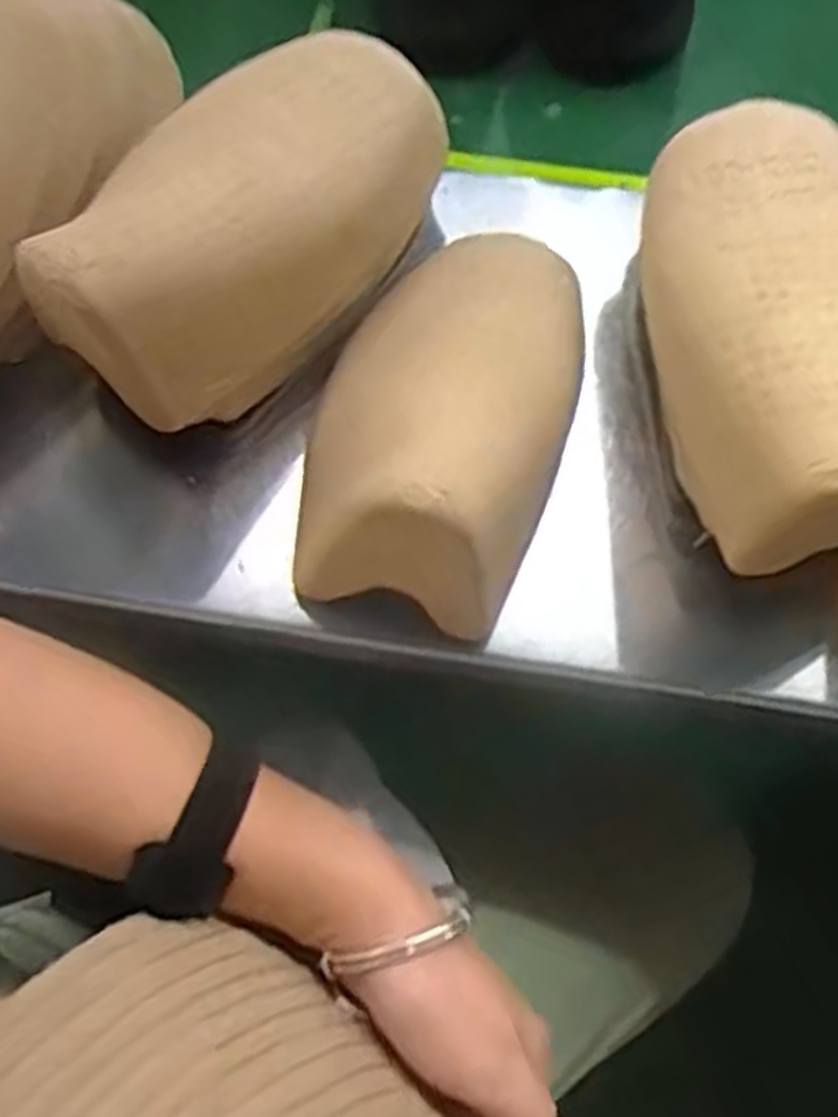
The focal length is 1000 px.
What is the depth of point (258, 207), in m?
0.344
